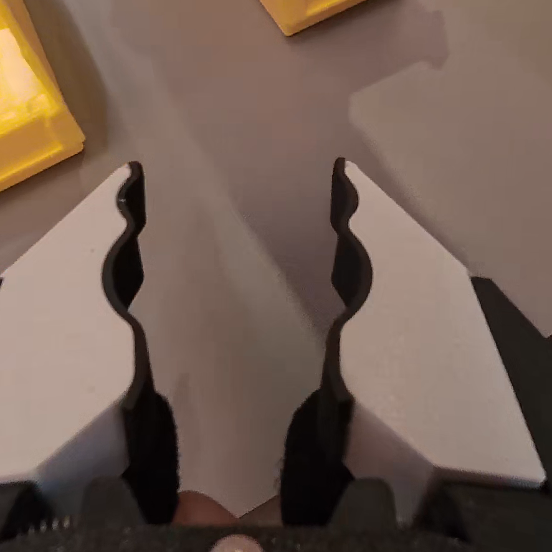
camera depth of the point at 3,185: 25 centimetres
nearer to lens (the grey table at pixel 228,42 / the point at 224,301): the point at 224,301
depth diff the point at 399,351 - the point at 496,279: -13 centimetres
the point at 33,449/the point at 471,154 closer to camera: the point at 33,449
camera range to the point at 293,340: 22 centimetres
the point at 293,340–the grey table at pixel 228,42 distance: 18 centimetres
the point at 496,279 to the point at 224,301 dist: 11 centimetres
